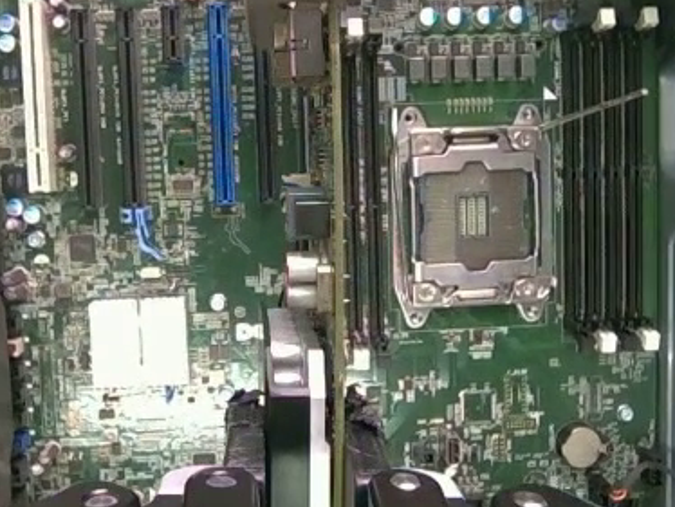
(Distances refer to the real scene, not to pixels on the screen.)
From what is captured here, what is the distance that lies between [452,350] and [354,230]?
76mm

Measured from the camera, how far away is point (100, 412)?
0.331 m

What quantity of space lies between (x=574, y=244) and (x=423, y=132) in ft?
0.300

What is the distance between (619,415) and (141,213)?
25.2cm

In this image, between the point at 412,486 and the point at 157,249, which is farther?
the point at 157,249

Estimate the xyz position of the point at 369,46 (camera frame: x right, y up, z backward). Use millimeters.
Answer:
(14, 95, -321)

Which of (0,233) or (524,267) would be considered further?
(524,267)

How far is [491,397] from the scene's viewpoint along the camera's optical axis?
35.8 centimetres

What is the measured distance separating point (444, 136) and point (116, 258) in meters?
0.164

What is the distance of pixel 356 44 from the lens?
0.318 metres

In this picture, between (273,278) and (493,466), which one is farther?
(493,466)

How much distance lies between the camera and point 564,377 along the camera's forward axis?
0.362 meters

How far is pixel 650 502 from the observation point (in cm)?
37.7

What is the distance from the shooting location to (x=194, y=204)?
32.7 centimetres

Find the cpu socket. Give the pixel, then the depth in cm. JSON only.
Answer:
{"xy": [468, 210], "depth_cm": 34.2}

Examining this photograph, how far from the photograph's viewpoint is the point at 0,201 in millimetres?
309

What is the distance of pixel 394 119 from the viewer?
0.330 metres

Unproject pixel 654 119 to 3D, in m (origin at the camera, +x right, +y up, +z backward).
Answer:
(0.151, 0.064, -0.352)
